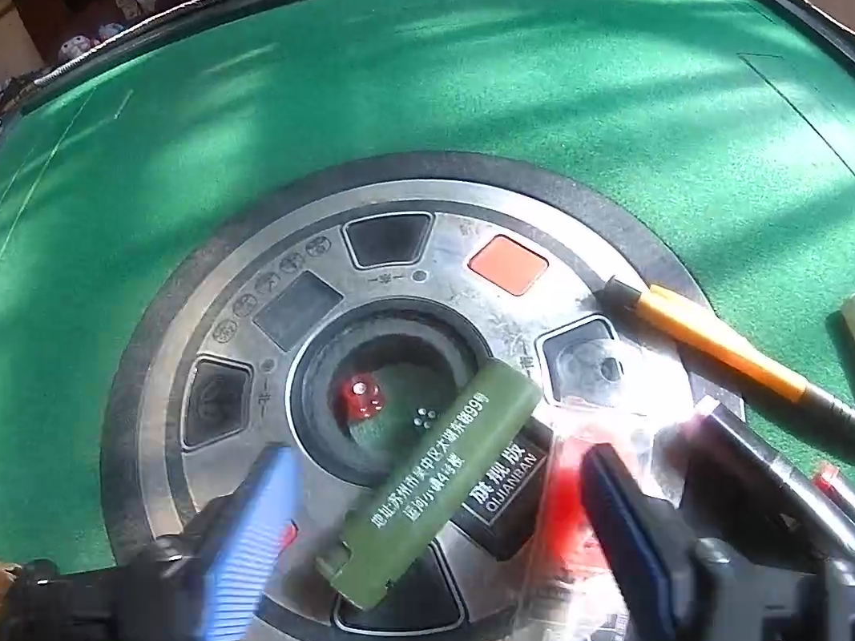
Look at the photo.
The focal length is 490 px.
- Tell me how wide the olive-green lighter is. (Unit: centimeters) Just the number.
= 2.0
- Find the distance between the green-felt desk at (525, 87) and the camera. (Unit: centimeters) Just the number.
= 24.0
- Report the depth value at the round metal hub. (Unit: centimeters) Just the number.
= 16.6
